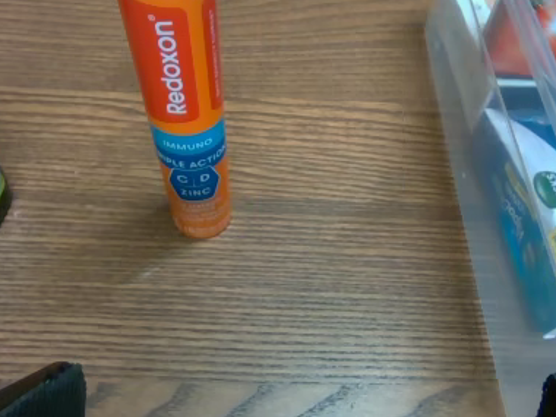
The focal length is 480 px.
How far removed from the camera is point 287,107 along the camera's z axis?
0.27m

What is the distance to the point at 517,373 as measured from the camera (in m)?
0.18

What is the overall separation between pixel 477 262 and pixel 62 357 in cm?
18.4

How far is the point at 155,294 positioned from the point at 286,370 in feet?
0.21

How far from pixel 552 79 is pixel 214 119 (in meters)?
0.12

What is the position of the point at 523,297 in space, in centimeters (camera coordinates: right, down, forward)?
(10.2, 3.7, 19.0)

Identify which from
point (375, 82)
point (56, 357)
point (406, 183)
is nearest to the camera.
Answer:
point (56, 357)

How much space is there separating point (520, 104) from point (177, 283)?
0.17 m

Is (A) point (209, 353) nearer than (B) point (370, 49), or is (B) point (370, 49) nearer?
(A) point (209, 353)

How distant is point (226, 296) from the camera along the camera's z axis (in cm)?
20.7

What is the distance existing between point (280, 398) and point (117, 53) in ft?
0.73

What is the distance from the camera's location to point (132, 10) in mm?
132

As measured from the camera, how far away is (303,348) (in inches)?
7.65

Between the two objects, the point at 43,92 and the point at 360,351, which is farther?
the point at 43,92

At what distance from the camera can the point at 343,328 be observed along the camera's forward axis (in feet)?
0.66

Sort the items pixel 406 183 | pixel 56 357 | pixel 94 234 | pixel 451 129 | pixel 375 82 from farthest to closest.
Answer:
pixel 375 82, pixel 451 129, pixel 406 183, pixel 94 234, pixel 56 357

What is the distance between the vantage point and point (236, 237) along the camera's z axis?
0.22 meters

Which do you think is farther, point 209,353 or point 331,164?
point 331,164

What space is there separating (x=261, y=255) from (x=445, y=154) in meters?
0.12

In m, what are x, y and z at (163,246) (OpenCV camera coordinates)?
(-0.052, 0.017, 0.220)

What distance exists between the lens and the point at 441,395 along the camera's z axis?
184 millimetres

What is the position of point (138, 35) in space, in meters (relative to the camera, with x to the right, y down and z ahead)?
(-0.039, -0.049, 0.138)

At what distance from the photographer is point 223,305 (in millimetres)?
204
